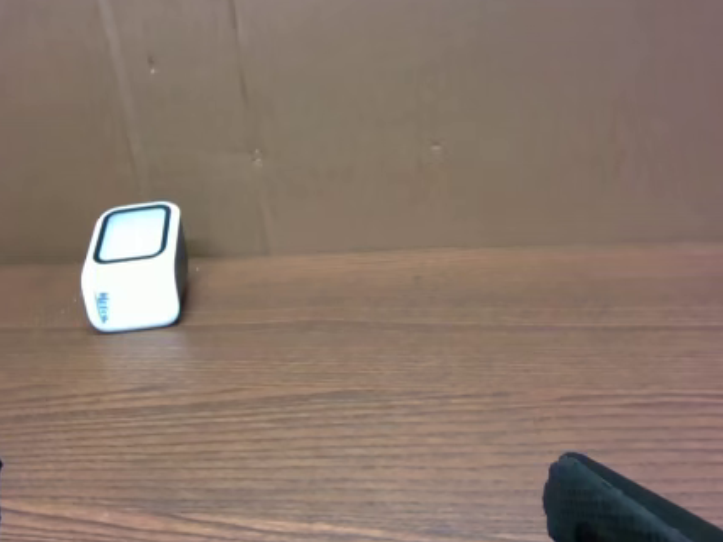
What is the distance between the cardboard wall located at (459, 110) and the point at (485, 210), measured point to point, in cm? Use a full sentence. The distance of the cardboard wall located at (459, 110) from the point at (485, 210) is about 11.0 centimeters.
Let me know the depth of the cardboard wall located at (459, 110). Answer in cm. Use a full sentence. The distance from the camera to the cardboard wall located at (459, 110) comes out to 56.8 centimeters.
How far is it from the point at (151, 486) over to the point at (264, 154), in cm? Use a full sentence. distance from the point at (151, 486) to the point at (264, 154) is roughly 37.9 centimeters
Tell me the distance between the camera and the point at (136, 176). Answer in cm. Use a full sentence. The point at (136, 176) has a depth from the camera of 62.1 centimeters.
